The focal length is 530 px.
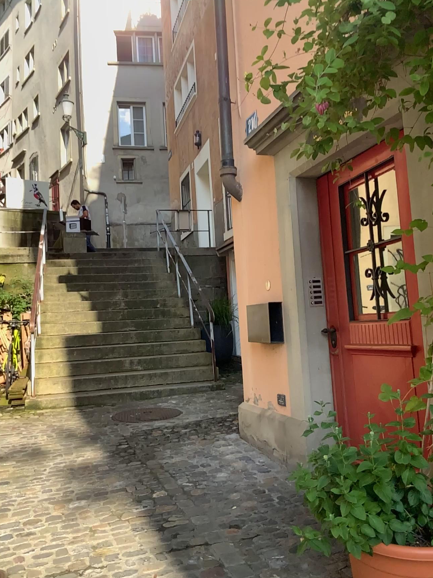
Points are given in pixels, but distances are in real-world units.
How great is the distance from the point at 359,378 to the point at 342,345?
0.27 m

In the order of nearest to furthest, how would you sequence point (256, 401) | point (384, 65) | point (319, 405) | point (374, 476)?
point (374, 476) → point (384, 65) → point (319, 405) → point (256, 401)

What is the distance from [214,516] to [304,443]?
715 mm

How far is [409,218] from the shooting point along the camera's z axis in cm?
237

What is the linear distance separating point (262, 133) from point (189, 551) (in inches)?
96.2

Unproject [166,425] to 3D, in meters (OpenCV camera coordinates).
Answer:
(-0.45, 1.24, 4.85)

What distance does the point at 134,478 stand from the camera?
3550 mm

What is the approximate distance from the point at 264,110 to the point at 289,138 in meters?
0.44

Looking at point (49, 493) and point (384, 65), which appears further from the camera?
point (49, 493)

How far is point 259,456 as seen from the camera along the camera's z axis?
12.7ft

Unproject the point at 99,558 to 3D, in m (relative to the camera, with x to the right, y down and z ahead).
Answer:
(-0.55, 1.26, 2.51)

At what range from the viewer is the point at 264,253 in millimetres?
4179

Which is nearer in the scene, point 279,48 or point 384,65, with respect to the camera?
point 384,65

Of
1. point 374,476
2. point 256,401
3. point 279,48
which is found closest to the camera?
point 374,476

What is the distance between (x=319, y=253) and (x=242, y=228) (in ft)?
2.91

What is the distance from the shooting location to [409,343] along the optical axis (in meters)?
2.64

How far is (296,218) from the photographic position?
3.52m

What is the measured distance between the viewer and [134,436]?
458 cm

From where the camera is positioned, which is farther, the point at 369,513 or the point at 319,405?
the point at 319,405

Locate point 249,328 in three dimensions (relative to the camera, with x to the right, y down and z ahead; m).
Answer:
(0.25, 0.30, 4.07)

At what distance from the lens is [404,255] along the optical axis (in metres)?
2.55

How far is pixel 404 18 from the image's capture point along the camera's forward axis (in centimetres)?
180

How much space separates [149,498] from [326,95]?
8.15 feet
